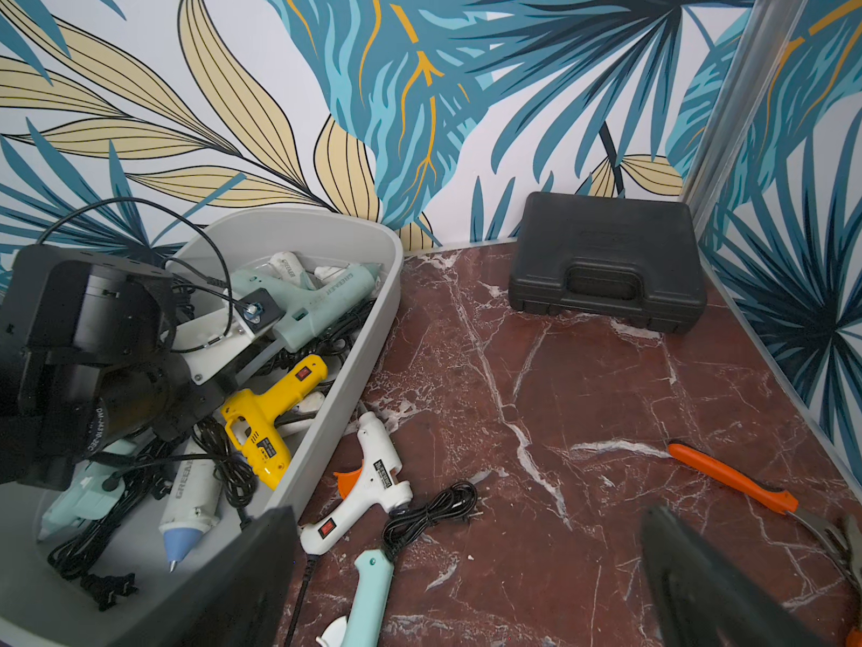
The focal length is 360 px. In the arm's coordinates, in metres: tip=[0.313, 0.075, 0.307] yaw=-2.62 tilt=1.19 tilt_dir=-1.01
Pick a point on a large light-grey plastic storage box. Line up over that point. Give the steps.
Large light-grey plastic storage box: pixel (34, 610)
Going straight down, the gripper lands at: (498, 622)
Offset right in the picture ≈ -0.376 m
Offset up in the picture ≈ 0.000 m
Picture right, in the arm's axes = (cos(yaw), sin(yaw)) = (cos(-2.62), sin(-2.62)) = (-0.867, -0.498)
Picture up, in the arm's axes = (-sin(yaw), cos(yaw)) = (0.498, -0.867)
Move = offset right * picture right + offset up * picture up = -0.376 * (-0.867, -0.498) + 0.000 * (0.498, -0.867) = (0.326, 0.187) m
Goal = tip + move = (0.313, 0.075) + (0.326, 0.187) = (0.639, 0.262) m
Distance to move = sqrt(0.326^2 + 0.187^2) = 0.376 m
Lined up already (within 0.02 m)? 0.376 >= 0.02, so no
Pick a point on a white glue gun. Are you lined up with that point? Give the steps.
White glue gun: pixel (368, 486)
Going straight down, the gripper lands at: (498, 622)
Offset right in the picture ≈ -0.127 m
Offset up in the picture ≈ 0.100 m
Picture right, in the arm's axes = (cos(yaw), sin(yaw)) = (cos(-2.62), sin(-2.62)) = (-0.867, -0.498)
Picture up, in the arm's axes = (-sin(yaw), cos(yaw)) = (0.498, -0.867)
Move = offset right * picture right + offset up * picture up = -0.127 * (-0.867, -0.498) + 0.100 * (0.498, -0.867) = (0.160, -0.023) m
Goal = tip + move = (0.313, 0.075) + (0.160, -0.023) = (0.473, 0.052) m
Distance to move = sqrt(0.160^2 + (-0.023)^2) = 0.162 m
Lined up (within 0.02 m)? 0.162 >= 0.02, so no
